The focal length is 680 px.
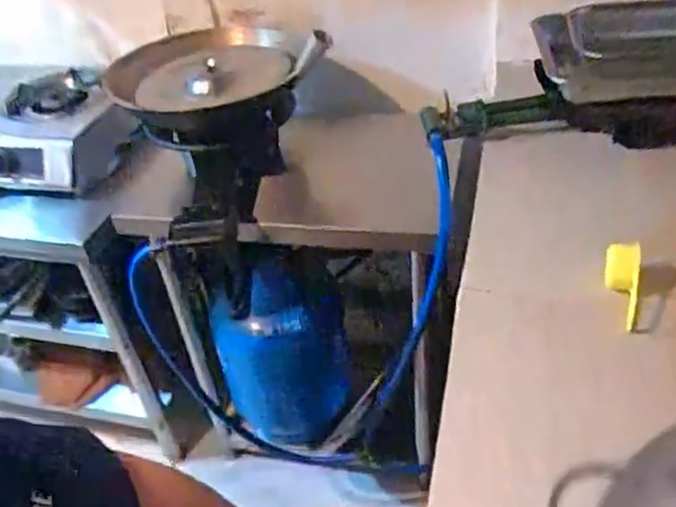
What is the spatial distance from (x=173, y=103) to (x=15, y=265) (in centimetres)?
60.8

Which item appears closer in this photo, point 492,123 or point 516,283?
point 516,283

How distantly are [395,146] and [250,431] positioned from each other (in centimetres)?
70.3

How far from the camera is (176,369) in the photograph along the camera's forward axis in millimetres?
1491

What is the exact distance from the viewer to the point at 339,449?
137.8cm

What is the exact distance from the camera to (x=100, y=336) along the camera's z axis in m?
1.508

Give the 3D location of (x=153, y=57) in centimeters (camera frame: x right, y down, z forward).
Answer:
(-35.6, -37.9, 131.0)

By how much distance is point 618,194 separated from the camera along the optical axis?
1031 mm

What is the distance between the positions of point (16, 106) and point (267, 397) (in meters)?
0.823

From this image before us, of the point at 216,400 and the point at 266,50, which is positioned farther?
the point at 216,400

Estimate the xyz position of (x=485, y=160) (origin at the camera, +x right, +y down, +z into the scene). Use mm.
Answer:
(237, -149, 1084)

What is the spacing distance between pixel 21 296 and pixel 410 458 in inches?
36.82

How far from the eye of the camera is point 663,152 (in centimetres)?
101.4

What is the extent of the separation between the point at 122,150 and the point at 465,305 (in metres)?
0.879

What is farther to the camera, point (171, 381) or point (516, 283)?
point (171, 381)

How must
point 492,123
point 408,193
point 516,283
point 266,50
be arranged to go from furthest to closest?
point 408,193
point 266,50
point 492,123
point 516,283

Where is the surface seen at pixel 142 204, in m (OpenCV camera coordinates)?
(-0.428, -0.108, 1.485)

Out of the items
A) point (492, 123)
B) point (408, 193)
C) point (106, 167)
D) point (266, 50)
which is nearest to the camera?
point (492, 123)

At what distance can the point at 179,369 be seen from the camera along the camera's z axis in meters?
1.490

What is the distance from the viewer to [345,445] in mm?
1368

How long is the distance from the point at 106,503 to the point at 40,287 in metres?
1.309

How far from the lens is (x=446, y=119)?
1.088m

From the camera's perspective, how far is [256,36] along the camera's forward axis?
1.370 meters
